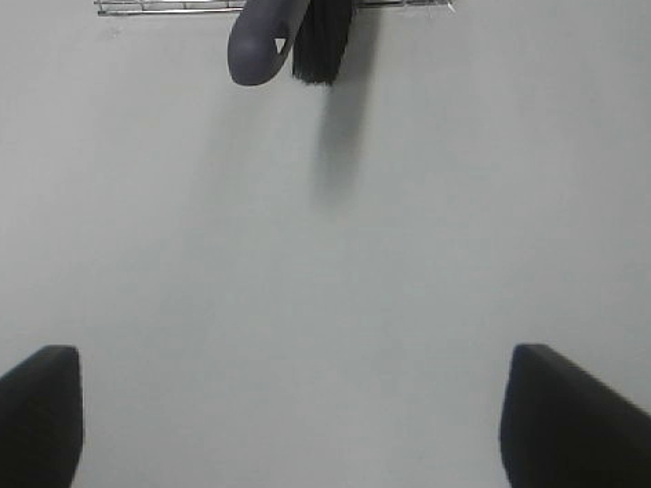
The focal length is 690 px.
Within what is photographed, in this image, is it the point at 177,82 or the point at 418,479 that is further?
the point at 177,82

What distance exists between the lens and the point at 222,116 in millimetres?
490

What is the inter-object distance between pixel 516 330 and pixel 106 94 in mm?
336

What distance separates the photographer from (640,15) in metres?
0.537

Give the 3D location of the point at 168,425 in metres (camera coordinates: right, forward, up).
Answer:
(-0.080, 0.356, -0.093)

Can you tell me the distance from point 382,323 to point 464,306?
0.046 m

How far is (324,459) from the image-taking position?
0.344 metres

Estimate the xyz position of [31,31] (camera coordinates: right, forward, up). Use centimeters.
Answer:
(-24.5, 56.1, 17.8)

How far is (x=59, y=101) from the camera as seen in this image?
19.95 inches

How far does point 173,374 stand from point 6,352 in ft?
0.319

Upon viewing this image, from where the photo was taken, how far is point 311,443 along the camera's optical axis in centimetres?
34.8

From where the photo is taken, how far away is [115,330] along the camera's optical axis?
1.274ft

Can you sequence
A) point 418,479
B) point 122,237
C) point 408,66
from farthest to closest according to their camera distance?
point 408,66
point 122,237
point 418,479

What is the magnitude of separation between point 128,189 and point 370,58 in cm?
20.8

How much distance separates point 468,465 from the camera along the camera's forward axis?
34.0cm

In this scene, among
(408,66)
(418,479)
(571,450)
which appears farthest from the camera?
(408,66)

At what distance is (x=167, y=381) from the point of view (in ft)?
1.213

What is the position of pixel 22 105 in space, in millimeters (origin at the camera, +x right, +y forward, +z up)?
(-226, 505, 104)

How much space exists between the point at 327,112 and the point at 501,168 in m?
0.126

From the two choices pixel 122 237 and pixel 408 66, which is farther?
pixel 408 66

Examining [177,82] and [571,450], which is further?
[177,82]

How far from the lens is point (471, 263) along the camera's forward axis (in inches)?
16.02

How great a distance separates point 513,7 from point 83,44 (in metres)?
0.346
